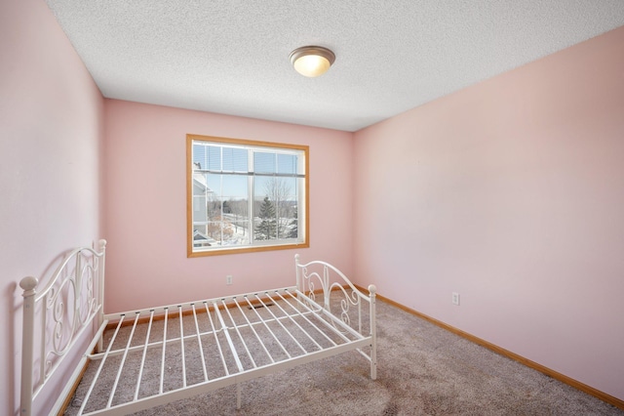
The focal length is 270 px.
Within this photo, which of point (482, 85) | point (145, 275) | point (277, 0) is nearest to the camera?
point (277, 0)

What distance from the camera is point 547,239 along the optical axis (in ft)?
6.85

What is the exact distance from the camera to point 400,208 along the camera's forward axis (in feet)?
11.2

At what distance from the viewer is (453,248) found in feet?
9.09

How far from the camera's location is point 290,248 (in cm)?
377

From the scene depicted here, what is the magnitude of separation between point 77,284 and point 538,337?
3376 millimetres

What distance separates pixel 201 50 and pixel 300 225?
2.50m

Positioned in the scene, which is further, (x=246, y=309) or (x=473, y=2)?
(x=246, y=309)

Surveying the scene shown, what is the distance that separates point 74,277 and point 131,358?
0.85 m

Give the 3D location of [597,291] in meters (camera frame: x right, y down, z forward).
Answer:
(1.91, 0.56, 1.84)

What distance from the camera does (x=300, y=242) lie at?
389 cm

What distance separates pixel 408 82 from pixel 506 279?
193cm

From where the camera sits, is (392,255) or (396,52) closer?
(396,52)

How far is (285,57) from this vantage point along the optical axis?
2061 mm

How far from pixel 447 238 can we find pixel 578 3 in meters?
1.96

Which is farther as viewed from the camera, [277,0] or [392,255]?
[392,255]

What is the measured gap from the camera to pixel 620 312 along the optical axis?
1.74 meters

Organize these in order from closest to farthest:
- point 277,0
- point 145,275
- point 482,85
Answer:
point 277,0, point 482,85, point 145,275

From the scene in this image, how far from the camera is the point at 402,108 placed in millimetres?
3211

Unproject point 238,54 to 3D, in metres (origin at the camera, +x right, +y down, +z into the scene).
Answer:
(-0.54, -1.13, 2.02)

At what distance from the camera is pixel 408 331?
2768 millimetres

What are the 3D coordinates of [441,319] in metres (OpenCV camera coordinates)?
(1.36, 1.18, 2.90)

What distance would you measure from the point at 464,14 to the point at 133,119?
10.2ft
